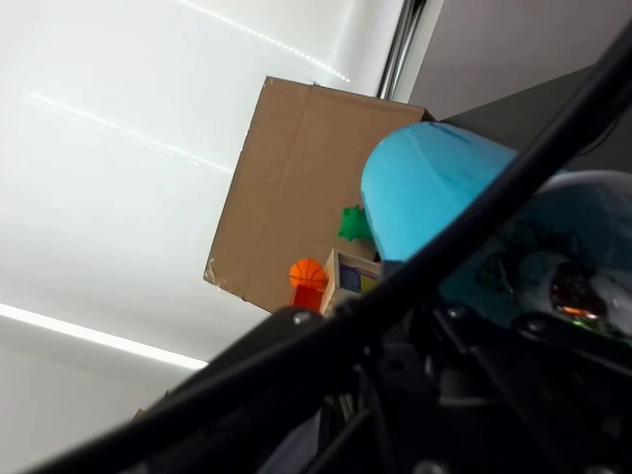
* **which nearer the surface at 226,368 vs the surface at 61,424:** The surface at 226,368
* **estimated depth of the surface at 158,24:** 1.23 meters
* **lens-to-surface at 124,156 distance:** 1.25 meters
